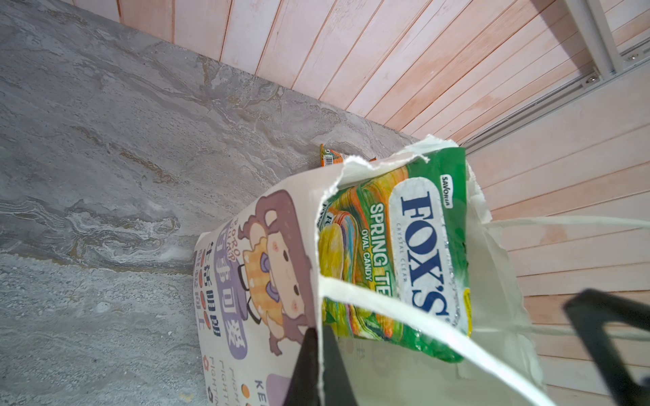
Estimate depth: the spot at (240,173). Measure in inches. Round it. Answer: 14 in.
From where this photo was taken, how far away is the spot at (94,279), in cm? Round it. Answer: 24 cm.
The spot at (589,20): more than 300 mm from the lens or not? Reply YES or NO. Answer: YES.
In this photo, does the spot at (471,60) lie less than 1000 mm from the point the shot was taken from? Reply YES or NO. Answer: YES.
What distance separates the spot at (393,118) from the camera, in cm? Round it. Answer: 61 cm.
